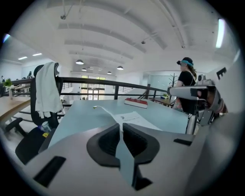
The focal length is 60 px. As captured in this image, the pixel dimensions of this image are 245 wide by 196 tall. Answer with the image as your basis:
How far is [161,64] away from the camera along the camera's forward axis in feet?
9.956

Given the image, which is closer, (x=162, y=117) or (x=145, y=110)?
(x=162, y=117)

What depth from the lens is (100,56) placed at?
4.446 m

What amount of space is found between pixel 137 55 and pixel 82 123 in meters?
5.666

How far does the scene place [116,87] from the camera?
3.319ft

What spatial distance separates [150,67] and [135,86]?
3696mm

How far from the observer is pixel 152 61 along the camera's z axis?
11.468 feet

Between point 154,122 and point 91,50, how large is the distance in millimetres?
5772

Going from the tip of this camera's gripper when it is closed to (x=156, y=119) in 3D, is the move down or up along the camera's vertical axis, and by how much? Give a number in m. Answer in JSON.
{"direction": "down", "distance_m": 0.131}

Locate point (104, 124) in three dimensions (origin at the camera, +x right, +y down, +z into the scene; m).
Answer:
(-0.103, 0.159, 0.304)

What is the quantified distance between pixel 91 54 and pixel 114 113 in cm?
589.0

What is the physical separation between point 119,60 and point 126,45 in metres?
2.198

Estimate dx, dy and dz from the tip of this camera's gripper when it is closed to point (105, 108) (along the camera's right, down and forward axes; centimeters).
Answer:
(-16.1, 5.5, 40.9)

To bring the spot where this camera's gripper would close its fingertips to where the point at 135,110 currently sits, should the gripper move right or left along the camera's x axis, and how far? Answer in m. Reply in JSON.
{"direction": "right", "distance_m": 0.120}

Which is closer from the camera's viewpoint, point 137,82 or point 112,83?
point 112,83

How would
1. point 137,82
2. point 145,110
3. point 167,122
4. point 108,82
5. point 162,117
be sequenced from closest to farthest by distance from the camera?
point 167,122
point 162,117
point 145,110
point 108,82
point 137,82

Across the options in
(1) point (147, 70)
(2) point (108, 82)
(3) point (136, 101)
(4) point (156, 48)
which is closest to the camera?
(3) point (136, 101)

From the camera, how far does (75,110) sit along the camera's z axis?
1.241 feet

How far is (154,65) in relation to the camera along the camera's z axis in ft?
11.202

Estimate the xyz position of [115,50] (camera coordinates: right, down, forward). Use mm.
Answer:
(-580, -3685, 3883)

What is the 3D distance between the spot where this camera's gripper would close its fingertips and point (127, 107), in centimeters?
50.2

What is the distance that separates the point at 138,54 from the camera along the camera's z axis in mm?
4155

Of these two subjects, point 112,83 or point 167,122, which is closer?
point 167,122

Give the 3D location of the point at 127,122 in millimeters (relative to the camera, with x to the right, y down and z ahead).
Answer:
(32, 152, 322)

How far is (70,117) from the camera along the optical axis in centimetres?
28.5

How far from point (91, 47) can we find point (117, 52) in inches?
80.67

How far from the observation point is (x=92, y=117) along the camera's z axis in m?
0.351
